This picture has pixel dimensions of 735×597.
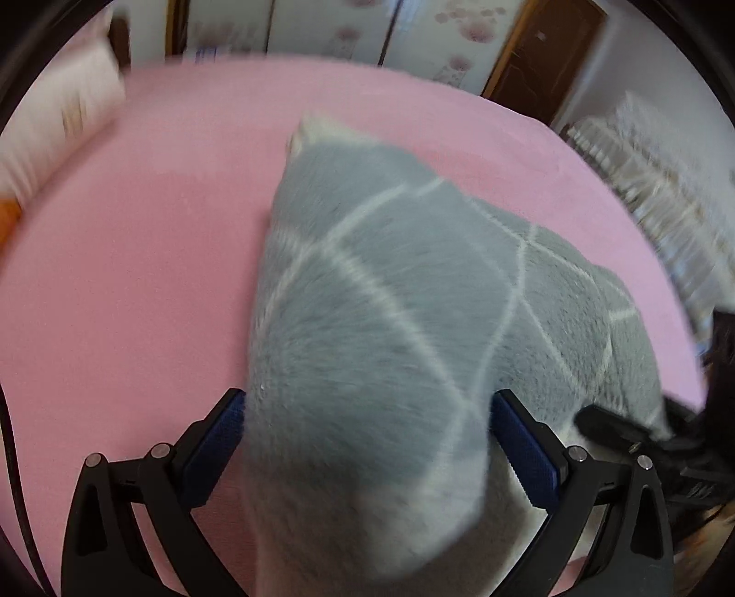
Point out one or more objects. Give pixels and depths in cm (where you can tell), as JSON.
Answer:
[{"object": "pink bed", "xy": [137, 276], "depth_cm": 19.0}, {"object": "grey knitted garment", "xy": [391, 331]}]

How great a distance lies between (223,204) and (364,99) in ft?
1.631

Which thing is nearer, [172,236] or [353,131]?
[172,236]

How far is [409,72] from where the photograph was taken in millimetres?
1218

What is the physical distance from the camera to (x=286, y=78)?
576 millimetres

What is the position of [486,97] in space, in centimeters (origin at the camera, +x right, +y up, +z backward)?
(77.8, 137.6, -130.7)

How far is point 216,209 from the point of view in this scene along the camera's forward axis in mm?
252

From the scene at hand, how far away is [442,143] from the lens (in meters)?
0.459

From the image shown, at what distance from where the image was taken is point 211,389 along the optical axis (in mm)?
143

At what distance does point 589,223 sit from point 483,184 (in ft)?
0.991

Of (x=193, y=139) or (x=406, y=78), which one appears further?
(x=406, y=78)

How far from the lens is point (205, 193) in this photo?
26.5 centimetres

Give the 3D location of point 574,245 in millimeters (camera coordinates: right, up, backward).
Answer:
(354, 110, -374)

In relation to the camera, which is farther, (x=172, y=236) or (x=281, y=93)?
(x=281, y=93)

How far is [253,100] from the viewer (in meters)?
0.450

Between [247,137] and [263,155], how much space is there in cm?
7.8

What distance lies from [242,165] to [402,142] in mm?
268

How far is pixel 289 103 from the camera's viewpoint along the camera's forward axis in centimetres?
45.5
